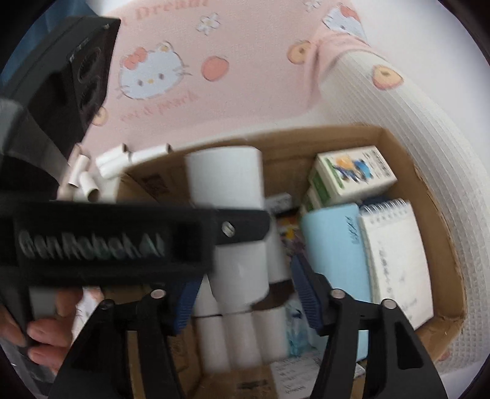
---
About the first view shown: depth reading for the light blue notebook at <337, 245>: 14.9 centimetres.
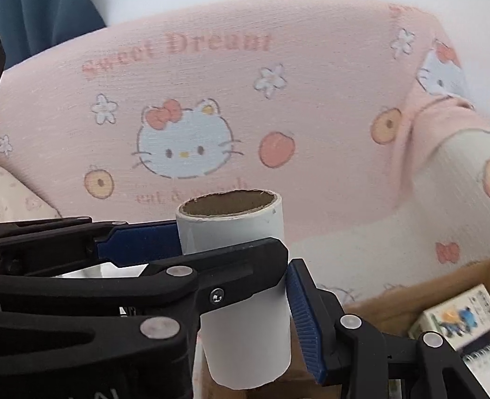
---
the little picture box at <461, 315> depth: 19.2 centimetres.
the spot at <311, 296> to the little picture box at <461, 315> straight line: 21.4 centimetres.
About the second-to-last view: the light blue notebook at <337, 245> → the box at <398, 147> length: 14.0 centimetres.
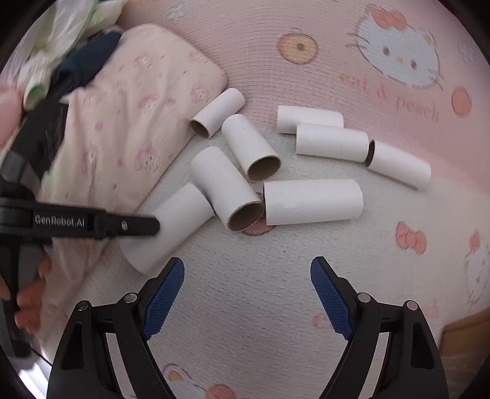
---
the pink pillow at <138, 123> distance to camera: 21.6 centimetres.
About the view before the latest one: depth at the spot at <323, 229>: 54.4 centimetres.
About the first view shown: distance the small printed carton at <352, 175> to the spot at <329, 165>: 2.5 centimetres.
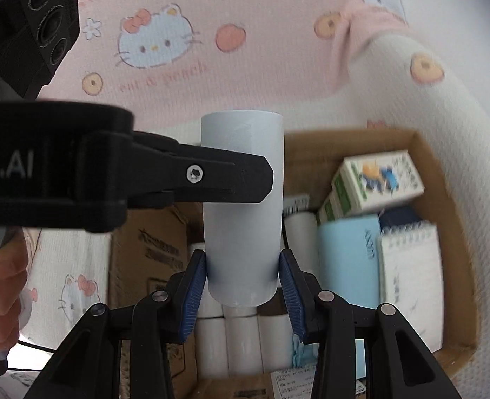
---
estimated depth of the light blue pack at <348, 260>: 22.3 centimetres.
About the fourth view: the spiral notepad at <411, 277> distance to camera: 19.8 centimetres.
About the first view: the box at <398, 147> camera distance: 15.5 centimetres.
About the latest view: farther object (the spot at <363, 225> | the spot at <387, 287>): The spot at <363, 225>.
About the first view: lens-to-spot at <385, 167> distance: 16.4 centimetres.
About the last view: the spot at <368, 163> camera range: 25.4 centimetres.
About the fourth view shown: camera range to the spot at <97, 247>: 31.8 centimetres.
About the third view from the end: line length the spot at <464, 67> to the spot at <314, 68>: 29.3 centimetres.
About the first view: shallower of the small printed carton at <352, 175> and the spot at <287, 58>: The small printed carton at <352, 175>.
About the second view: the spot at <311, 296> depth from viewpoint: 9.5 centimetres.
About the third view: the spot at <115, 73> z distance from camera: 19.1 centimetres.
